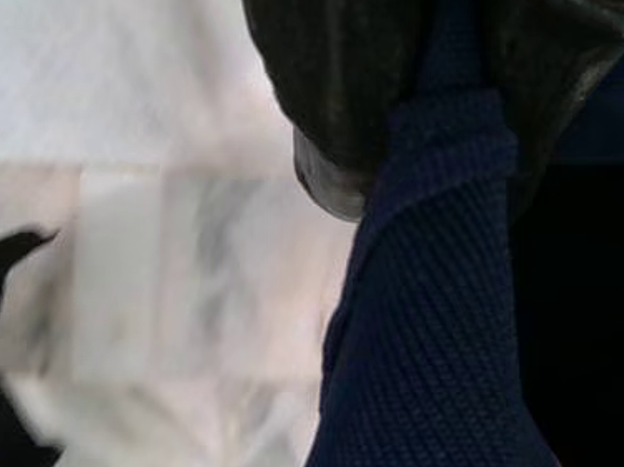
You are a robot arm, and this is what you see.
<question>Measure how far the spot at pixel column 152, row 218 and the spot at pixel column 155, row 406 are from each other. I need it in millimeters. No need to be exact. Leave out the unit.</question>
<answer>261</answer>
<question>What's the z-distance of the spot at pixel column 24, row 308 from the camera in millimeters? No need to be exact. Leave out the unit.</question>
<answer>932</answer>
<question>How far from the camera would you say the spot at pixel column 138, row 364 is in millimeters? No need to be exact. Leave out the unit.</question>
<answer>911</answer>
<question>Taking 40 mm as the threshold, is the spot at pixel column 470, row 157 beyond it from the camera?</question>
<answer>Yes.</answer>
